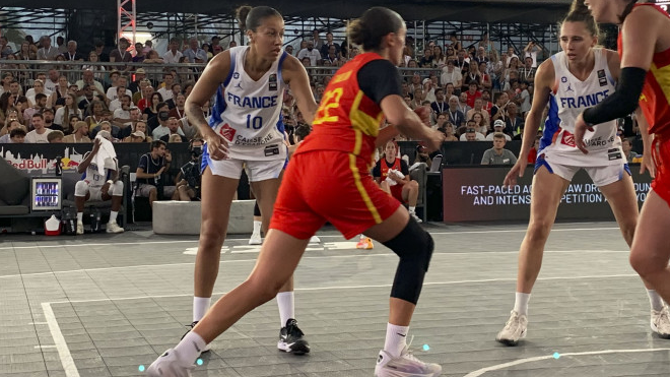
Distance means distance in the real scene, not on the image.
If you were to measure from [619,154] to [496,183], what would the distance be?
11322 mm

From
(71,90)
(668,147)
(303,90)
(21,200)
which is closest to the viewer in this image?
(668,147)

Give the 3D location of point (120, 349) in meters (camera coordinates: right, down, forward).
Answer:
(-1.32, 0.99, 6.03)

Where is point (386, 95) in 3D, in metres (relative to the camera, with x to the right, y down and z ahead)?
(0.24, -0.44, 4.47)

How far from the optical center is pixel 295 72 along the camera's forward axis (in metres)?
6.26

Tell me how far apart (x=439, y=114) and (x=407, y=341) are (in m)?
15.3

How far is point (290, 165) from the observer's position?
476cm

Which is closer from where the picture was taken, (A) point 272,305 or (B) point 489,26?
(A) point 272,305

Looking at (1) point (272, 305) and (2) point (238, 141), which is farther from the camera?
(1) point (272, 305)

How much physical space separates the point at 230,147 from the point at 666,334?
10.0 feet

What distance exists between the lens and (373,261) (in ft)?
36.9

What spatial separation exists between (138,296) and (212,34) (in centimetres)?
2264

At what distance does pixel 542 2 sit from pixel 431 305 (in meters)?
22.4

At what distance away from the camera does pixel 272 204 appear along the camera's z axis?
21.0ft

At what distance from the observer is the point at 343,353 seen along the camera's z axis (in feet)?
19.1

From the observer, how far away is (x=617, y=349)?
19.0 feet

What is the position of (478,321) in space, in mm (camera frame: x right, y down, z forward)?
(1034, 957, 6894)

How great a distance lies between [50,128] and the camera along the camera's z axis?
17.9 m

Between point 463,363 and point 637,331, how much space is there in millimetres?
1551

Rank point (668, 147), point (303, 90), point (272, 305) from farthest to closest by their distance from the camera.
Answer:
point (272, 305)
point (303, 90)
point (668, 147)

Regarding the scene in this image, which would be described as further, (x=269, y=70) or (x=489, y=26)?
(x=489, y=26)

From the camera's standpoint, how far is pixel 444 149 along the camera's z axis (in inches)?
751

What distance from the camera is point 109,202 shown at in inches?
641
